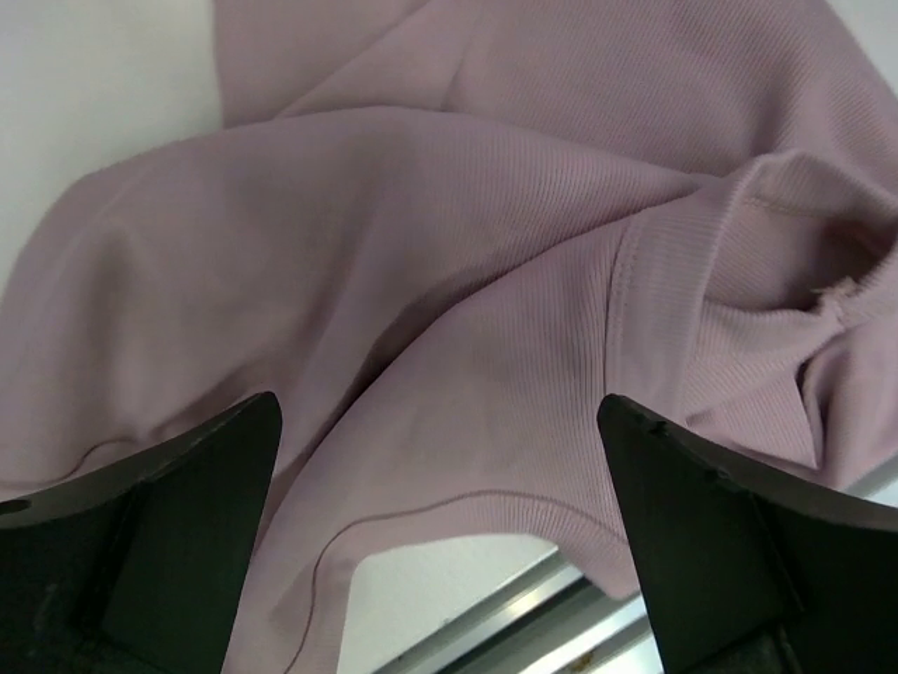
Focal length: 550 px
- How far is the fingertip position from the metal base rail near <561, 618>?
- about 13.7 centimeters
- How far is the fingertip position from the fabric near <463, 253>?
- about 4.6 centimeters
